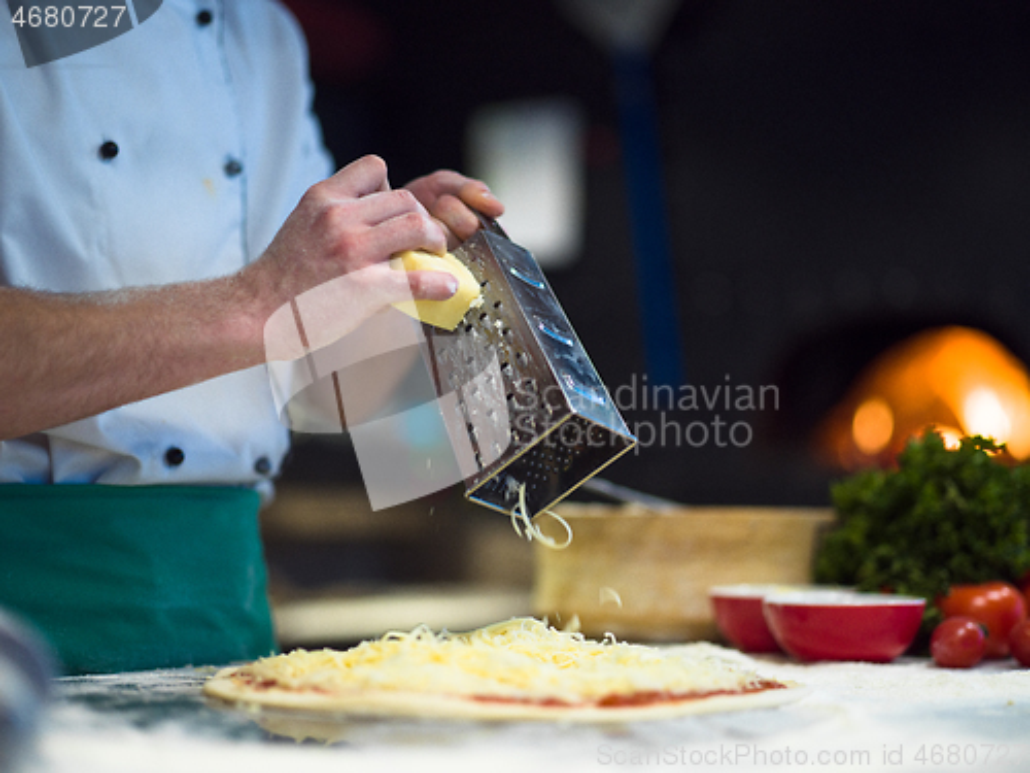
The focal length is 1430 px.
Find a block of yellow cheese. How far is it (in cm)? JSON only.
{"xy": [439, 308], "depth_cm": 85.7}
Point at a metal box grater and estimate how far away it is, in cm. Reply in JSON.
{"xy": [520, 386], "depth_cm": 83.5}
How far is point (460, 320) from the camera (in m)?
0.88
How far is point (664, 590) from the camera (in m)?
1.17
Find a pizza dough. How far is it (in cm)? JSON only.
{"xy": [501, 677], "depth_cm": 80.0}
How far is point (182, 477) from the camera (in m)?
0.97
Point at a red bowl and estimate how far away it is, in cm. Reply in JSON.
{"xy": [843, 623], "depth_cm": 98.2}
